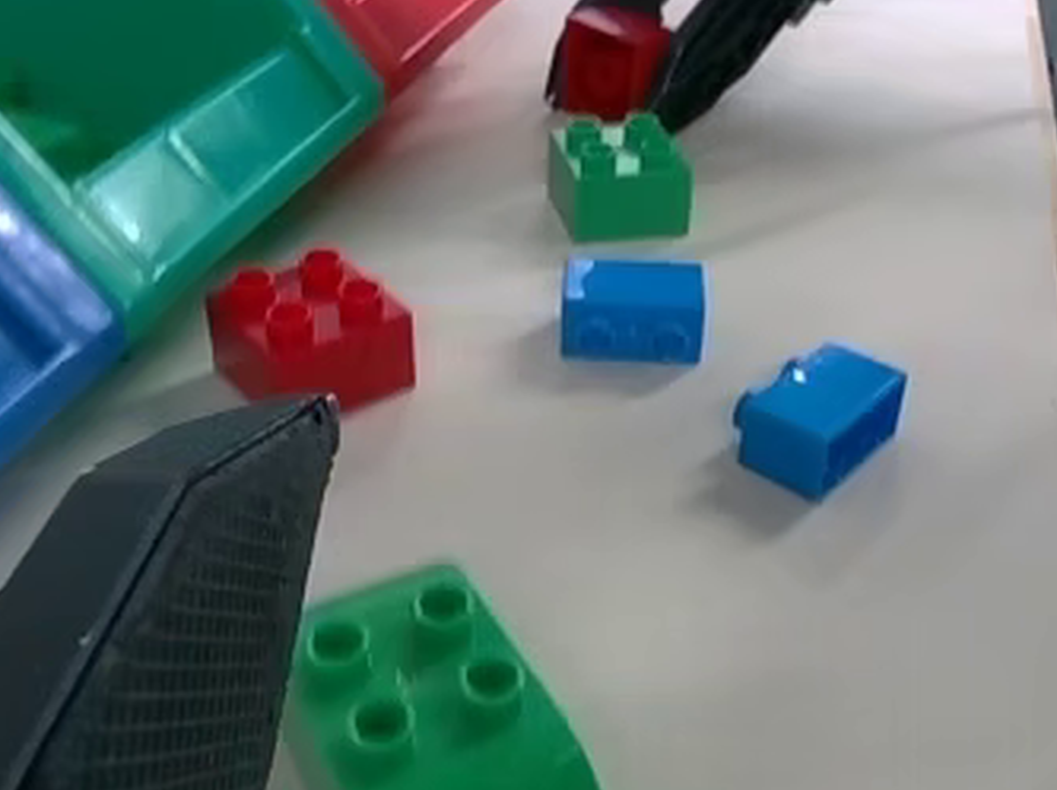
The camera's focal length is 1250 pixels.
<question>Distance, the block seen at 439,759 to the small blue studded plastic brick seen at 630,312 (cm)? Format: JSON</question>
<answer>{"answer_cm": 12.6}</answer>
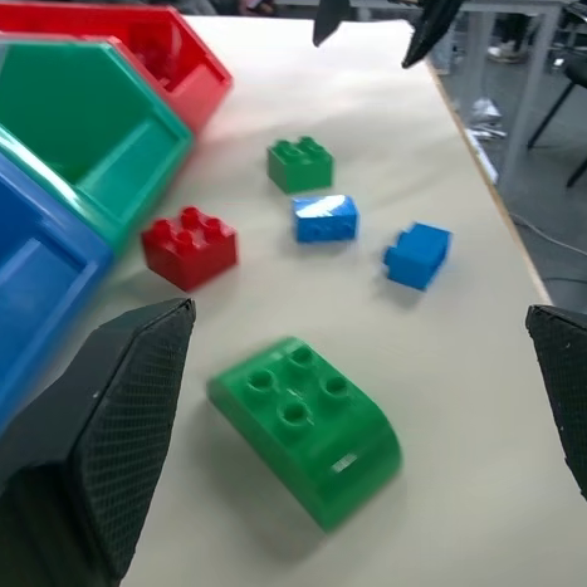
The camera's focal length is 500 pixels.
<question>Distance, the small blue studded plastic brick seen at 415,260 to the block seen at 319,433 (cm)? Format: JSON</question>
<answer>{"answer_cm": 10.3}</answer>
